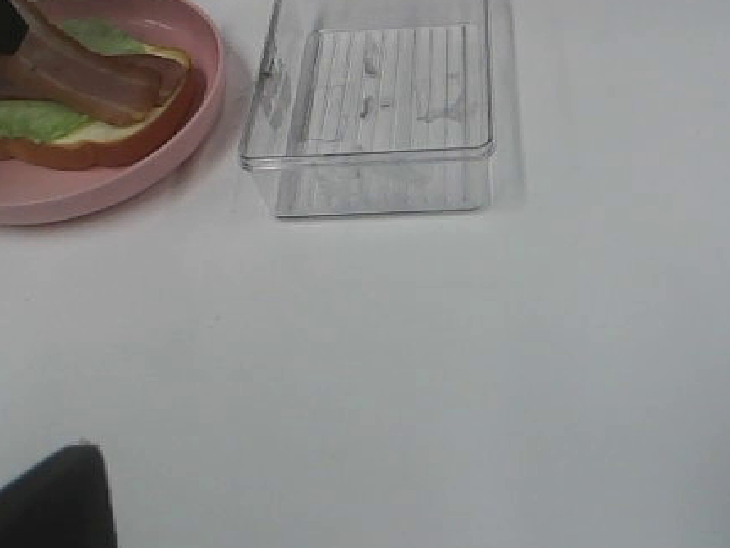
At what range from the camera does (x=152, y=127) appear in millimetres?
501

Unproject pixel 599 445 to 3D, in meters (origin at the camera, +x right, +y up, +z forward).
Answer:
(0.100, -0.073, 0.357)

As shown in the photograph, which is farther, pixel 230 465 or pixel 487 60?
pixel 487 60

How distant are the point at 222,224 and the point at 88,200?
72 millimetres

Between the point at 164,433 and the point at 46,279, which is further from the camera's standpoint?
the point at 46,279

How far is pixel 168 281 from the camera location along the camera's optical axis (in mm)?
454

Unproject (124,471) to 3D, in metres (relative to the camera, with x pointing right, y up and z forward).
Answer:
(-0.107, -0.088, 0.386)

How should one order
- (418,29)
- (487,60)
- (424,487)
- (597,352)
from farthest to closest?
(418,29) → (487,60) → (597,352) → (424,487)

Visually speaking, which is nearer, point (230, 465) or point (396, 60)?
point (230, 465)

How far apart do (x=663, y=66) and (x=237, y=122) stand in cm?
26.3

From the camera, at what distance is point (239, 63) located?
0.565m

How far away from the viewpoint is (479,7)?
0.558 metres

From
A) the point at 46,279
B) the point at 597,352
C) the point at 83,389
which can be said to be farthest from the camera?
the point at 46,279

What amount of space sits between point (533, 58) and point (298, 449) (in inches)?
11.57

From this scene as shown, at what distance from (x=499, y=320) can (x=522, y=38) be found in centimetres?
22.4

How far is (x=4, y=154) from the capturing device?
522 millimetres

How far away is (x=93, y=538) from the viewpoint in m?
0.115

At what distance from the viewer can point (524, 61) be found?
1.728 feet

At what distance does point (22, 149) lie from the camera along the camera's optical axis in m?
0.511

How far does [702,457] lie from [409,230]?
0.186 meters

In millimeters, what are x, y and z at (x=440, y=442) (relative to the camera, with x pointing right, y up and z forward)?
(33, -74, 370)

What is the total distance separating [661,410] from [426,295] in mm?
125

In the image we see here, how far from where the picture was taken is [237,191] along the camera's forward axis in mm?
490
